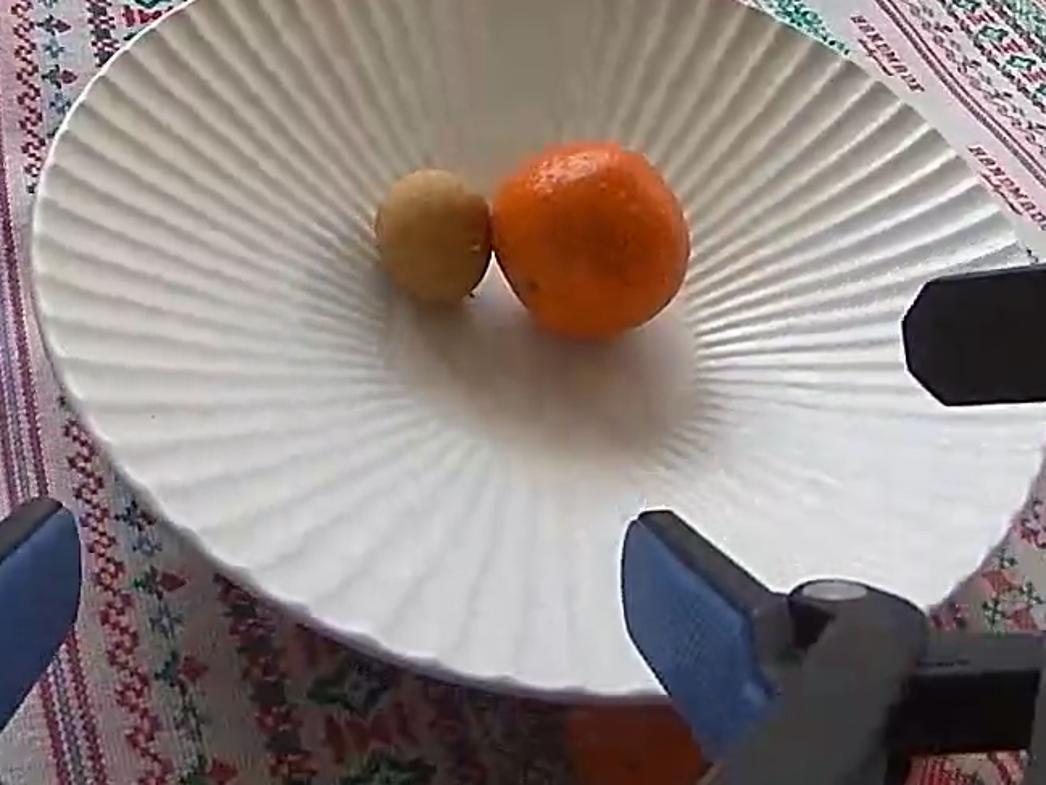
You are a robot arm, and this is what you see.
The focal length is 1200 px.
Which way, left or right in the camera view, would the orange-yellow fruit near (x=590, y=220) need to slide to close the horizontal gap with the small brown fruit near (x=429, y=228)?
Answer:
left
Which direction should a lid resting on the small brown fruit near (x=429, y=228) be shifted in the image to cover the orange-yellow fruit near (x=590, y=220) instead, right or left?
Answer:
right
